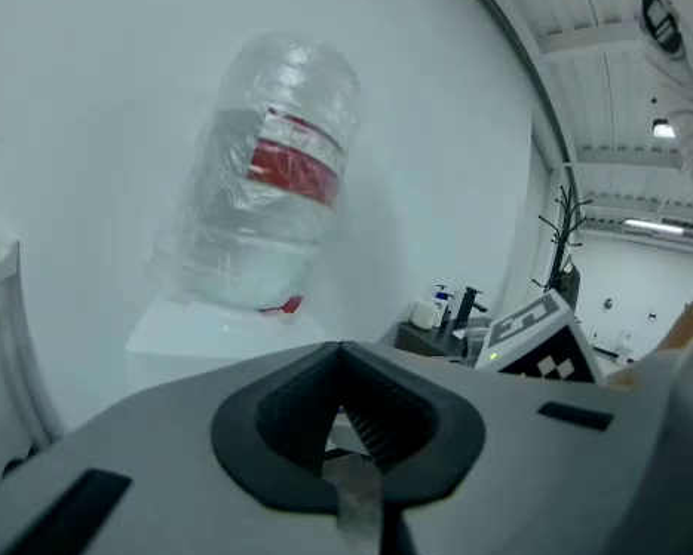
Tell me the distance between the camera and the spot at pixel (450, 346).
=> about 0.740 m
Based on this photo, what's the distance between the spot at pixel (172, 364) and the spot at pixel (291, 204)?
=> about 0.248 m
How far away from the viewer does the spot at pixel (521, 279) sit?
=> about 1.644 m
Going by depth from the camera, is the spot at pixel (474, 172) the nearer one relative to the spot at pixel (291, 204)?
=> no
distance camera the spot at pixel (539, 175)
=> about 1.810 m
